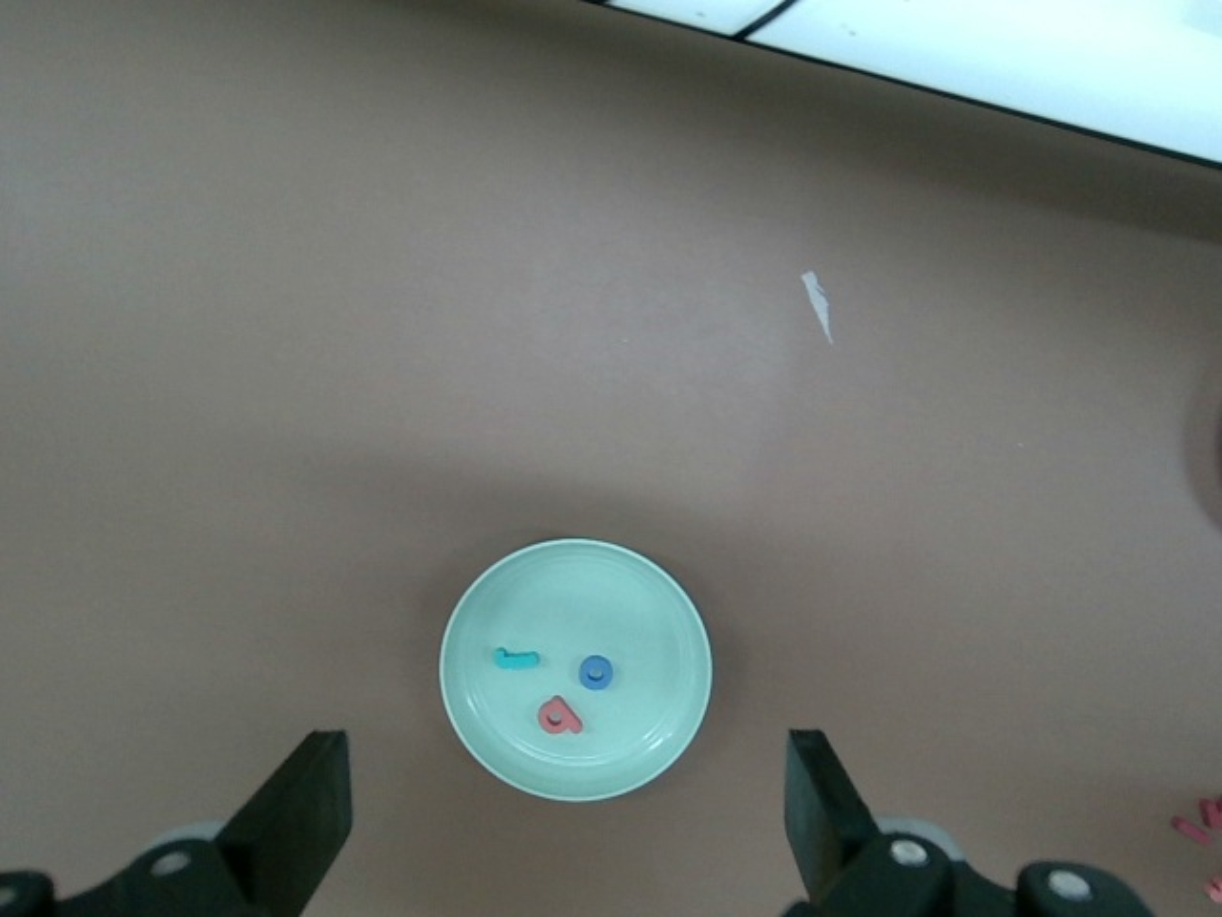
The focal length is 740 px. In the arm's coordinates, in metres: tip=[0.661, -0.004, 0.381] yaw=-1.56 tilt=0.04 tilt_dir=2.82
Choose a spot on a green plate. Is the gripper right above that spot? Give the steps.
Green plate: pixel (575, 629)
Spot straight below the gripper: (609, 486)
Gap right in the picture ≈ -0.027 m
Gap up in the picture ≈ -0.106 m
Picture right, in the arm's axes = (cos(yaw), sin(yaw)) = (cos(-1.56), sin(-1.56)) = (0.011, -1.000)
Picture up, in the arm's axes = (-sin(yaw), cos(yaw)) = (1.000, 0.011)
Move = gap right · picture right + gap up · picture up = -0.027 · (0.011, -1.000) + (-0.106) · (1.000, 0.011) = (-0.106, 0.026) m
Goal = tip + move = (0.661, -0.004) + (-0.106, 0.026) = (0.555, 0.022) m
Length of the move = √((-0.106)² + 0.026²) = 0.109 m
Lined up (within 0.02 m)? 0.109 ≥ 0.02, so no
